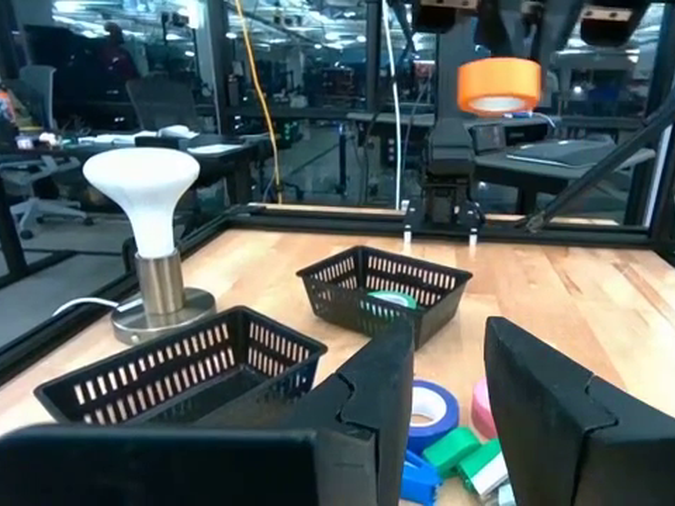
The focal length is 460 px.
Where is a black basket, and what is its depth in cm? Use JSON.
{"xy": [364, 269], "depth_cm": 56.4}
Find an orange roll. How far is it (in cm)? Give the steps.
Location: (499, 82)
Opposite edges: (459, 87), (540, 87)
Apparent size = 540 - 459 = 81 px
True size ≈ 5.9 cm
Distance from the camera = focal length · true size / apparent size = 460 · 5.9 / 81 = 33.5 cm
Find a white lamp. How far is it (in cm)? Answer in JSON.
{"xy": [142, 176], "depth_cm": 39.7}
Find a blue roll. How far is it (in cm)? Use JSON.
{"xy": [436, 406], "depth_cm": 34.4}
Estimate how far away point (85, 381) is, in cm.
31.1
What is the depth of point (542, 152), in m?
1.247
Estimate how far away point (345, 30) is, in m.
3.217
